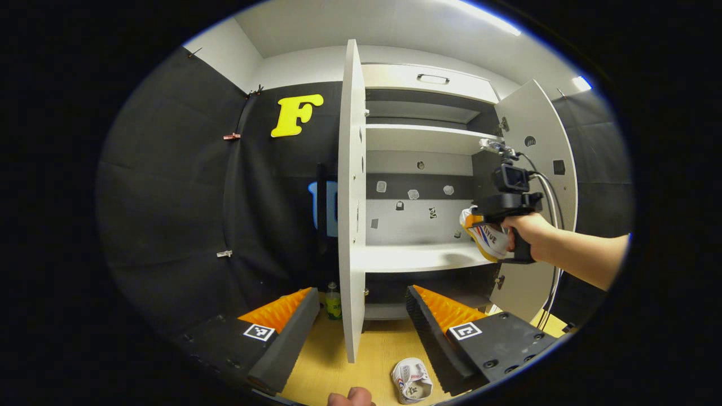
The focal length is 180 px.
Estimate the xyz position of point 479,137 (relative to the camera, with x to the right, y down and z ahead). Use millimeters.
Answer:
(398, -257, 469)

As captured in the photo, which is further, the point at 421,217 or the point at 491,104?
the point at 421,217

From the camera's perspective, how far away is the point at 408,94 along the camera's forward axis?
0.491 metres

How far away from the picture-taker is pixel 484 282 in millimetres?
504

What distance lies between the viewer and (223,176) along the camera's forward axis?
0.757 metres

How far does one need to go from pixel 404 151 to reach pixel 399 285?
63.3 cm

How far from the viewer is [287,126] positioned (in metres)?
0.861

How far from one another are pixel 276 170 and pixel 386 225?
63.4cm

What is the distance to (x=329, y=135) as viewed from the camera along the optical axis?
86.1 cm

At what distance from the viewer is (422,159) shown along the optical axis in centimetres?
72.1

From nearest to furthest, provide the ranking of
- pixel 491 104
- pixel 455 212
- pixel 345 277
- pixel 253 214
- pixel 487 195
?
pixel 345 277 < pixel 491 104 < pixel 487 195 < pixel 455 212 < pixel 253 214

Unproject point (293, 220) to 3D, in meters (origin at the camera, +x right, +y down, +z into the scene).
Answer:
(-0.333, 0.090, 0.854)

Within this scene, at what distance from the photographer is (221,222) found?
738mm

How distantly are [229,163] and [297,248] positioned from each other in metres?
0.656

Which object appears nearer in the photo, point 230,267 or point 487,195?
point 487,195

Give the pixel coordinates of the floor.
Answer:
(338, 361)

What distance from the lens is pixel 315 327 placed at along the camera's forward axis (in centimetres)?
52.4

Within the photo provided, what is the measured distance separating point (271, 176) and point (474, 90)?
102.2 centimetres
